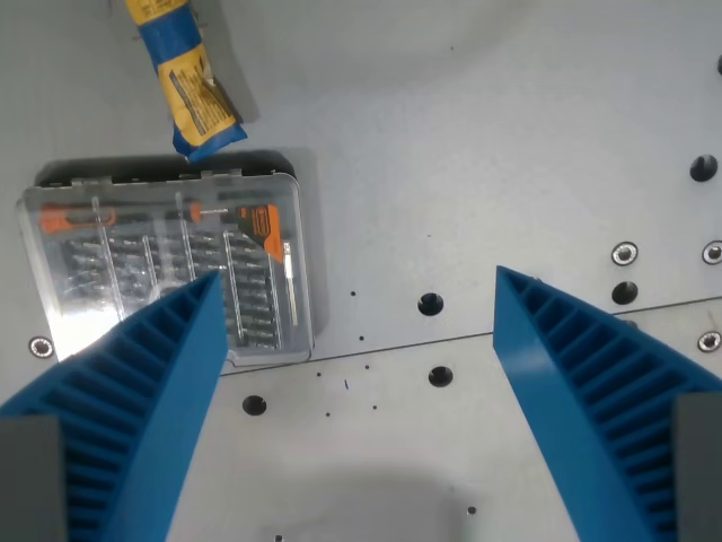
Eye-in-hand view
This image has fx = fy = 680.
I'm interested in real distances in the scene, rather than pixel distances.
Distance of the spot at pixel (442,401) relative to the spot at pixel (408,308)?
Approximately 8.3 centimeters.
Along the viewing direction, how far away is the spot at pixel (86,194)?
The camera is 42.0 centimeters from the spot at pixel (86,194).
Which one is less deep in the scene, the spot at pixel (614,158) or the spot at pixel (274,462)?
Pretty sure it's the spot at pixel (614,158).
